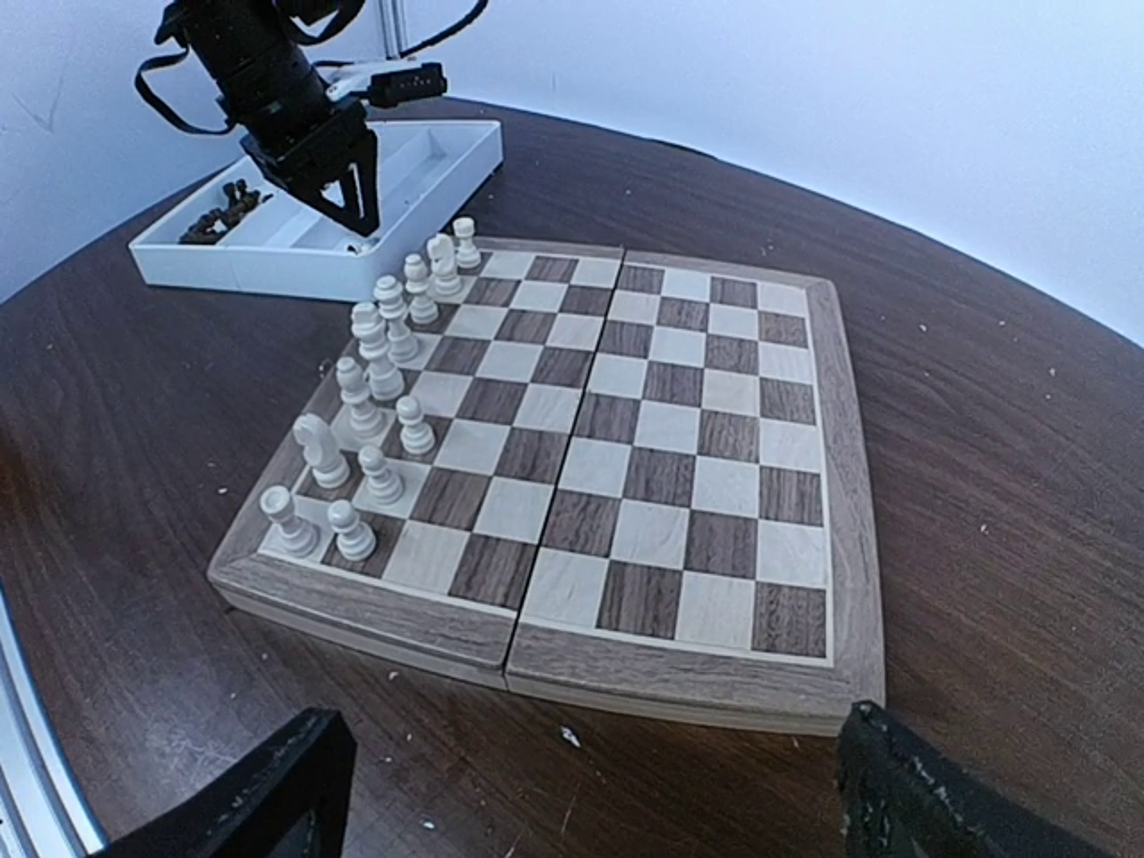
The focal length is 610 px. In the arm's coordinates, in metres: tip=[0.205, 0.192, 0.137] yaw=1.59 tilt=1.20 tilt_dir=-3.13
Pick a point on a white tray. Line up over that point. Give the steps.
White tray: pixel (283, 251)
Where the gripper would land: (594, 832)
Offset right in the image ≈ -0.213 m
Offset up in the image ≈ 0.336 m
Image right, in the arm's axes = (cos(yaw), sin(yaw)) = (cos(1.59), sin(1.59)) = (-0.019, 1.000)
Image up, in the arm's axes = (-sin(yaw), cos(yaw)) = (-1.000, -0.019)
Move = offset right * image right + offset up * image up = -0.213 * (-0.019, 1.000) + 0.336 * (-1.000, -0.019) = (-0.332, -0.219) m
Goal = tip + move = (0.205, 0.192) + (-0.332, -0.219) = (-0.127, -0.027) m
Distance to move = sqrt((-0.332)^2 + (-0.219)^2) = 0.398 m
Lined up already (within 0.02 m)? 0.398 >= 0.02, so no
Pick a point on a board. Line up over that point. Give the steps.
Board: pixel (630, 528)
Where the gripper would land: (594, 832)
Offset right in the image ≈ 0.017 m
Offset up in the image ≈ 0.119 m
Image right, in the arm's axes = (cos(yaw), sin(yaw)) = (cos(1.59), sin(1.59)) = (-0.019, 1.000)
Image up, in the arm's axes = (-sin(yaw), cos(yaw)) = (-1.000, -0.019)
Move = offset right * image right + offset up * image up = 0.017 * (-0.019, 1.000) + 0.119 * (-1.000, -0.019) = (-0.119, 0.015) m
Goal = tip + move = (0.205, 0.192) + (-0.119, 0.015) = (0.086, 0.207) m
Distance to move = sqrt((-0.119)^2 + 0.015^2) = 0.120 m
Lined up already (within 0.02 m)? 0.120 >= 0.02, so no
